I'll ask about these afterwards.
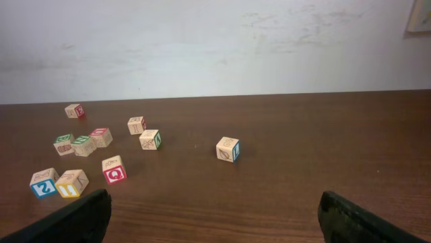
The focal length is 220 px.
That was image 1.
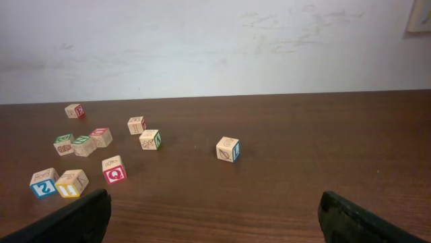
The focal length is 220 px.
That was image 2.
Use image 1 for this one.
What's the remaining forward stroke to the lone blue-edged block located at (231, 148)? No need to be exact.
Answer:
Close to 24cm.
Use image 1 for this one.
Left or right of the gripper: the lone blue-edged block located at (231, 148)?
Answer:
For the lone blue-edged block located at (231, 148), it's right.
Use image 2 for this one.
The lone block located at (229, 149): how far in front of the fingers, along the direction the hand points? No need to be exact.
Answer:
Looks like 24cm.
